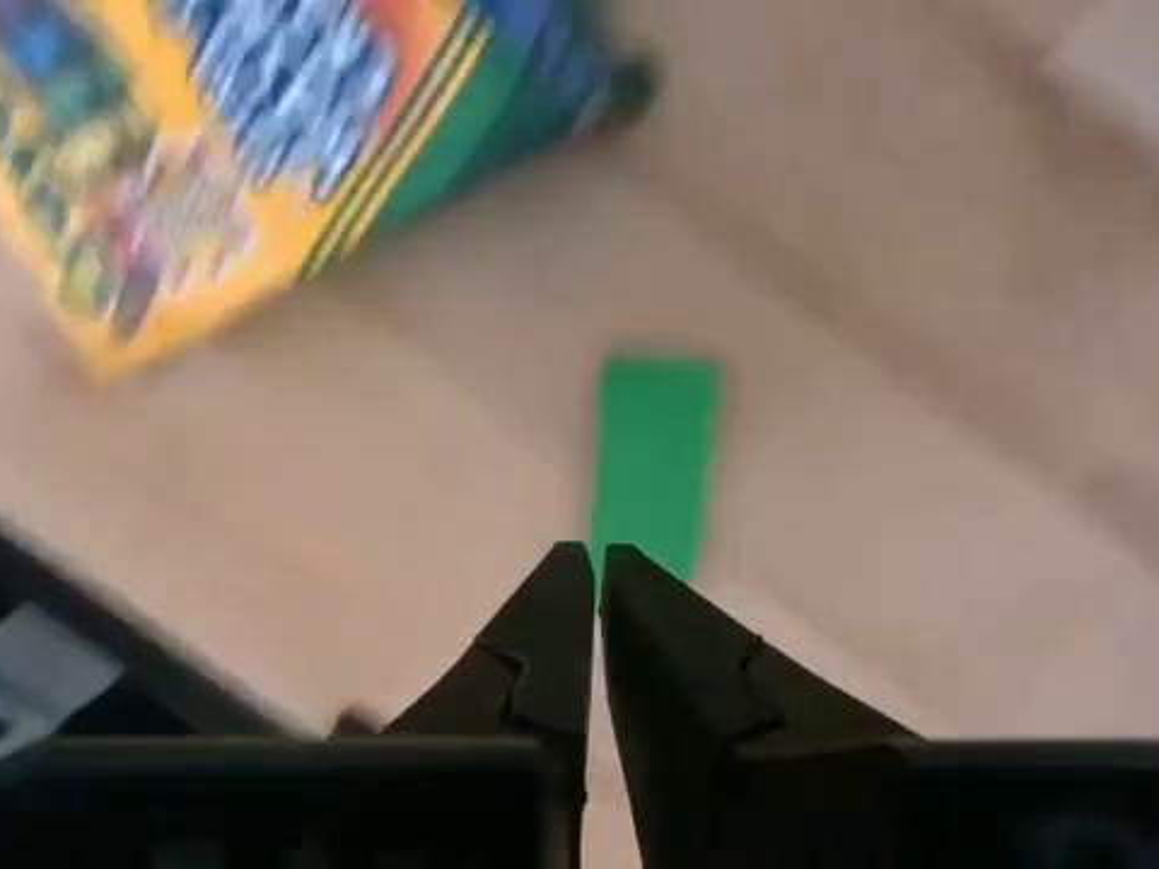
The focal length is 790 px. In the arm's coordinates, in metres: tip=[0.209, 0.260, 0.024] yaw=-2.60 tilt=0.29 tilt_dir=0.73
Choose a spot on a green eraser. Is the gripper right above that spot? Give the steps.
Green eraser: at (660, 387)
Where the gripper would land: (643, 462)
Offset right in the image ≈ 0.002 m
Offset up in the image ≈ 0.015 m
Image right, in the arm's axes = (cos(yaw), sin(yaw)) = (cos(-2.60), sin(-2.60)) = (-0.857, -0.516)
Image up, in the arm's axes = (-sin(yaw), cos(yaw)) = (0.516, -0.857)
Move = offset right · image right + offset up · image up = 0.002 · (-0.857, -0.516) + 0.015 · (0.516, -0.857) = (0.006, -0.014) m
Goal = tip + move = (0.209, 0.260) + (0.006, -0.014) = (0.215, 0.246) m
Length of the move = √(0.006² + (-0.014)²) = 0.015 m
Lined up (within 0.02 m)? 0.015 < 0.02, so yes
